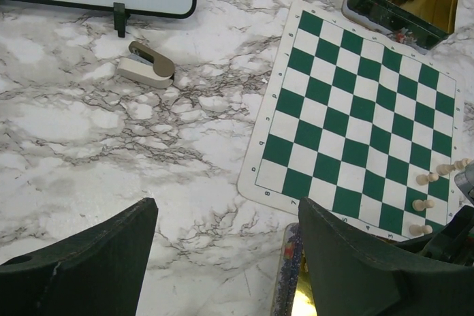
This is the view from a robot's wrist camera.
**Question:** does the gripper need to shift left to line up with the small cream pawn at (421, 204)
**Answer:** No.

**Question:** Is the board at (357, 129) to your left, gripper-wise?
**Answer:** No.

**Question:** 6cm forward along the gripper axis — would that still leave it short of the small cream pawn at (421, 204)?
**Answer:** Yes.

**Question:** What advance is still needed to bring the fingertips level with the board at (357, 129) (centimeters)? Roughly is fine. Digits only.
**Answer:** 24

